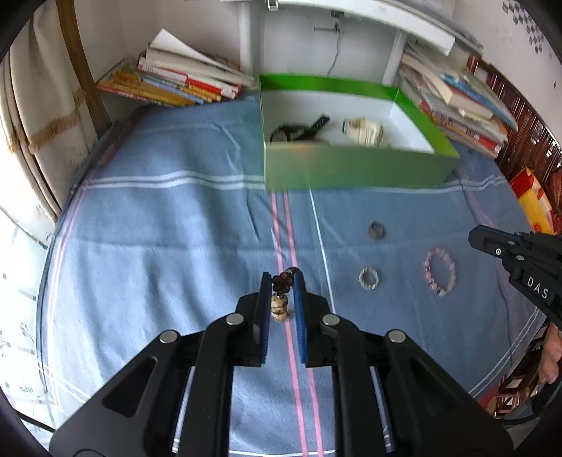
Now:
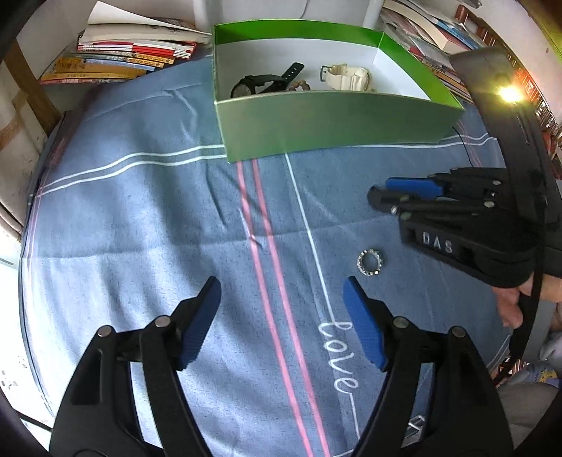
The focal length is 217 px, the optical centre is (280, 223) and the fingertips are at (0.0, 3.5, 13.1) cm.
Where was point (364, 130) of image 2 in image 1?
[374, 176]
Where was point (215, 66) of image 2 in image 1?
[262, 114]
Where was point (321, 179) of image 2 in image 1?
[336, 212]
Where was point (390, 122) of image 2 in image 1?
[395, 170]
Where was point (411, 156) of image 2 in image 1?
[413, 200]
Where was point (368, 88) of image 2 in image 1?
[380, 141]
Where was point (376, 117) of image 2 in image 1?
[382, 166]
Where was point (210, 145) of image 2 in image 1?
[251, 175]
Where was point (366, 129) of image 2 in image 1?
[376, 175]
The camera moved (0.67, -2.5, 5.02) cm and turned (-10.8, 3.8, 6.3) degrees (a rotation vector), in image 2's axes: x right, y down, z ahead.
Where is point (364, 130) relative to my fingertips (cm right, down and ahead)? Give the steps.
In image 1: (374, 176)
Lens distortion: too large to triangulate
Depth: about 18.6 cm
Right of the camera: about 8.2 cm
Down from the camera: about -9.0 cm
From the fingertips = (right, down, depth) - fingertips = (8.2, -9.0, 18.6) - (0.0, 3.5, 13.1) = (8.2, -12.5, 5.5) cm
Between the fingers? no
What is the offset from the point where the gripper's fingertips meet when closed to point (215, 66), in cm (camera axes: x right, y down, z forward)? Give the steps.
In image 1: (262, 114)
Lens distortion: too large to triangulate
Depth: about 14.2 cm
Right of the camera: about -5.5 cm
Down from the camera: about -13.3 cm
From the fingertips = (right, down, depth) - fingertips = (-5.5, -13.3, 14.2) - (0.0, 3.5, 13.1) = (-5.5, -16.8, 1.1) cm
Between the fingers? no
